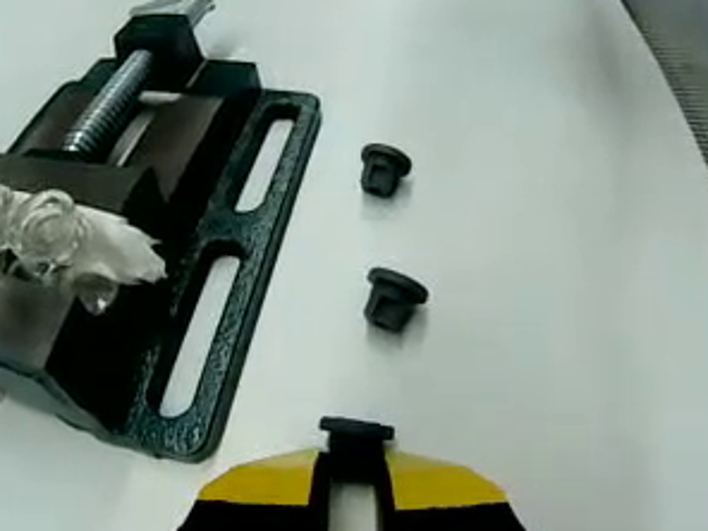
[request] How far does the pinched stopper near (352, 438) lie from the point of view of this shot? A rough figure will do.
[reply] 13 centimetres.
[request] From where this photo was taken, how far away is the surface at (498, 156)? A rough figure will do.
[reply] 20 centimetres.
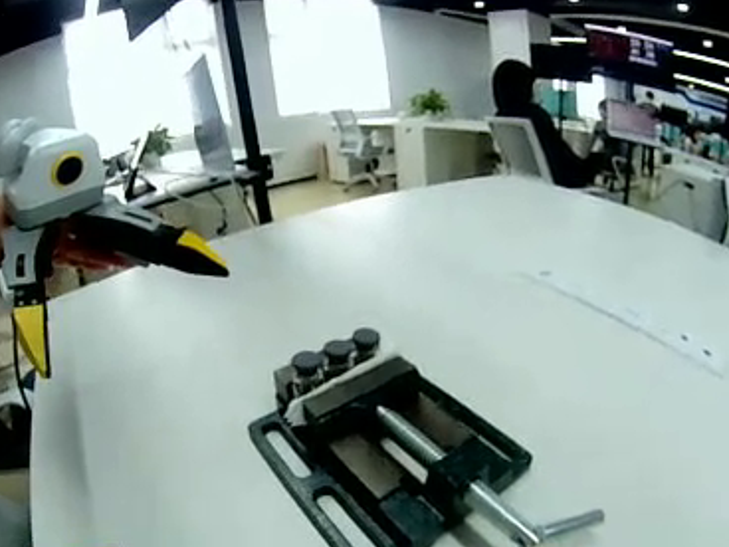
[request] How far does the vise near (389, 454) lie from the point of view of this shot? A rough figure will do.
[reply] 23 centimetres.
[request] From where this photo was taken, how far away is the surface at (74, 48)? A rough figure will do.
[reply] 264 centimetres.
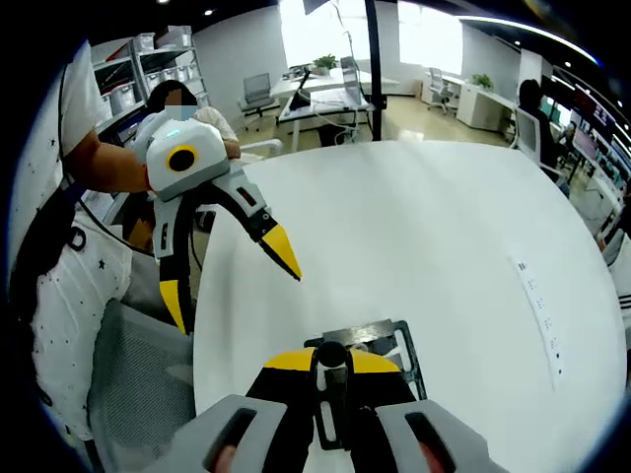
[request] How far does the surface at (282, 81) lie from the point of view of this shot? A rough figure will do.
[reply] 197 centimetres.
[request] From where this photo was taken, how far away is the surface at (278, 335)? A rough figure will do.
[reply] 27 centimetres.
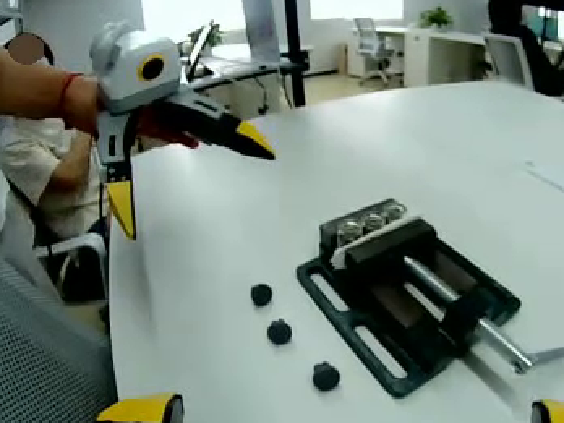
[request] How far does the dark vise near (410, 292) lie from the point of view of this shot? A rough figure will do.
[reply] 25 centimetres.
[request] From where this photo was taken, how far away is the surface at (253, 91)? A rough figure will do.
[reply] 113 centimetres.
